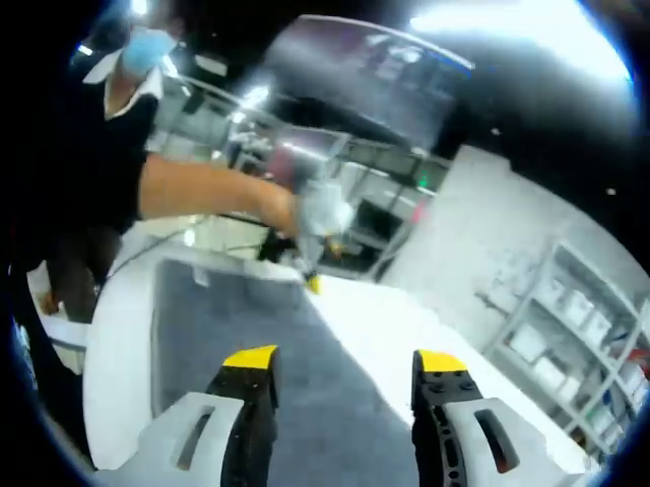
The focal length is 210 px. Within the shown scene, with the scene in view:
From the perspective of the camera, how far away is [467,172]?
2.587 metres

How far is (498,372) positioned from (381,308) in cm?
68.3

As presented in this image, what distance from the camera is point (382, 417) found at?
0.268 meters

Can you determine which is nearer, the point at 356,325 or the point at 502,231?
the point at 356,325

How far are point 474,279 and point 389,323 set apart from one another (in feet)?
7.708

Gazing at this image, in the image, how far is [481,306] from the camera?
2.219 m

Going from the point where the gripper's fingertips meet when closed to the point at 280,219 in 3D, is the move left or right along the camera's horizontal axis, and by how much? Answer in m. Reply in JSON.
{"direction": "left", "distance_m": 0.097}

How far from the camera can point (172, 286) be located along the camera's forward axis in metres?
0.283

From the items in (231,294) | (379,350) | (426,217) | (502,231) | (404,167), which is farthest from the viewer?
(404,167)

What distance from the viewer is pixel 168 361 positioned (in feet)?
0.570

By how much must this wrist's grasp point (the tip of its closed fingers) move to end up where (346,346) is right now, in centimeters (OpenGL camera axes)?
(0.9, -14.2, -29.5)

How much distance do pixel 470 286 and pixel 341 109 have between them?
8.858ft

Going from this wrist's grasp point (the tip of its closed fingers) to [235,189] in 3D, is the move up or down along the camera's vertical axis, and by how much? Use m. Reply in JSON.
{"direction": "up", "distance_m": 0.146}

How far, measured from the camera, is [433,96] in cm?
39.1

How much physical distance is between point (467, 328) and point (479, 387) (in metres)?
2.268

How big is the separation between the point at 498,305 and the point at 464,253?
85.0 cm

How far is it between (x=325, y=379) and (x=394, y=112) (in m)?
0.577

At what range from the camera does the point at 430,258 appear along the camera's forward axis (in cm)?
294.2

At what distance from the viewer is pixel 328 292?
0.617m

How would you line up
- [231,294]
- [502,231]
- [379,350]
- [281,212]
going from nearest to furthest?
1. [281,212]
2. [231,294]
3. [379,350]
4. [502,231]

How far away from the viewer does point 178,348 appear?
201mm

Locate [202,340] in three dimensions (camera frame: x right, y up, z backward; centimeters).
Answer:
(-18.8, -12.3, -24.0)

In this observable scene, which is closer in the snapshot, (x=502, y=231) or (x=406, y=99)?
(x=406, y=99)

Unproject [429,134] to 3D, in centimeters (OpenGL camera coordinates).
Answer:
(21.6, 27.9, -41.9)

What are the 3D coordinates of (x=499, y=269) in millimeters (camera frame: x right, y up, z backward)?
(2013, -209, -2126)

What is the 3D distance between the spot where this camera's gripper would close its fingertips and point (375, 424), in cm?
24.5

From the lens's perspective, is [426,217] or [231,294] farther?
[426,217]
